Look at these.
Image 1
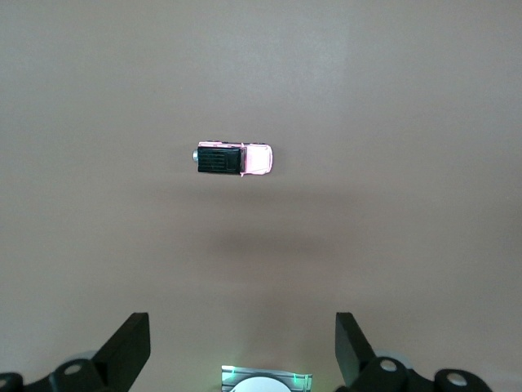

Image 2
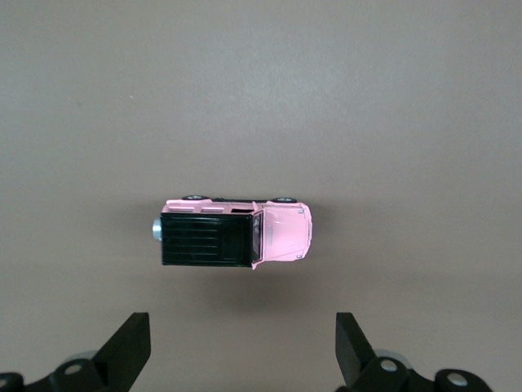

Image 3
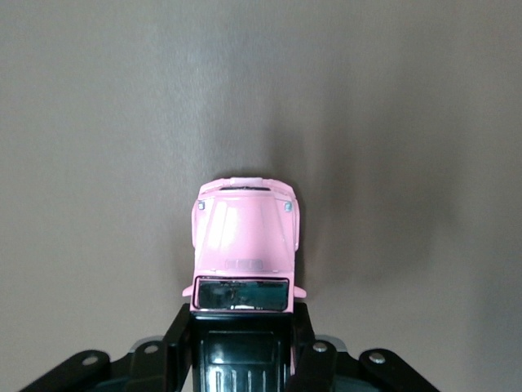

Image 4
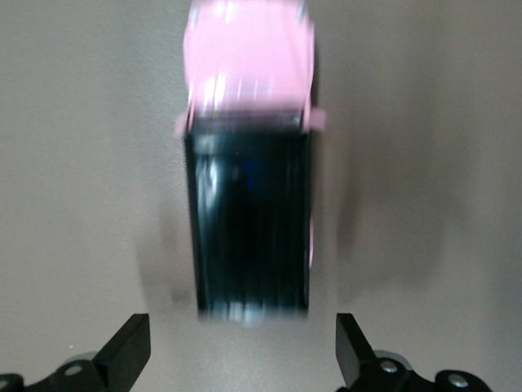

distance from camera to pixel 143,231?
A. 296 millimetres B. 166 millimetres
B
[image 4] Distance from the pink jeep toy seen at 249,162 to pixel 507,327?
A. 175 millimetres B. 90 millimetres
A
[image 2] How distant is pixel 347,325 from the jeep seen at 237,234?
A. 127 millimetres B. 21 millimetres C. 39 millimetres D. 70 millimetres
A
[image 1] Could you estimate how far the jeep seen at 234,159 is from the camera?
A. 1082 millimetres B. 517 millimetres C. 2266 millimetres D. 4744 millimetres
B
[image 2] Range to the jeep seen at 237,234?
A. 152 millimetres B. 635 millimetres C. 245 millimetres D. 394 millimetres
C
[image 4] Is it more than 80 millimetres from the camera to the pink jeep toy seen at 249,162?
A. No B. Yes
B
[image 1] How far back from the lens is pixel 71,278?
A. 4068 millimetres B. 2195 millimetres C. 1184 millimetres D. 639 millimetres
D
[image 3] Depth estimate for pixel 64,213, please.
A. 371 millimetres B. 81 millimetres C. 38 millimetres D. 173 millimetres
D
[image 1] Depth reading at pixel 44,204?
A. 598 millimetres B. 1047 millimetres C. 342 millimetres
A
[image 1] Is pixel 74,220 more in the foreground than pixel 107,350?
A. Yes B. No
B
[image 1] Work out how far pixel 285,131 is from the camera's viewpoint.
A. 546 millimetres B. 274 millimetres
A
